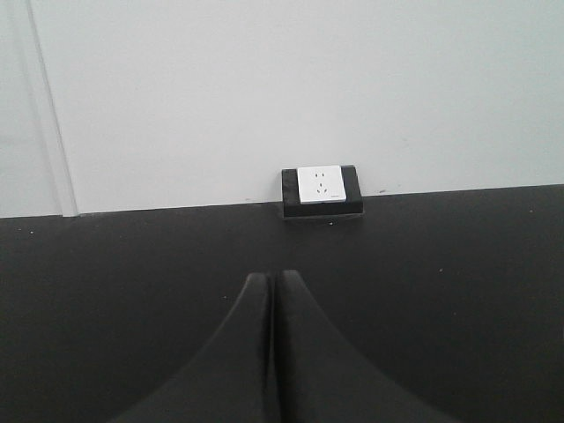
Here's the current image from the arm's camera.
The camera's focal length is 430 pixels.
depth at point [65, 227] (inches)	31
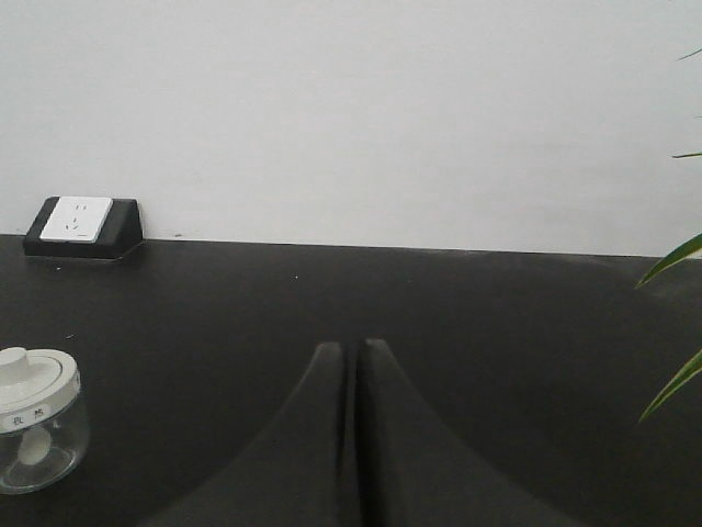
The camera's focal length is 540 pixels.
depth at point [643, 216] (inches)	33
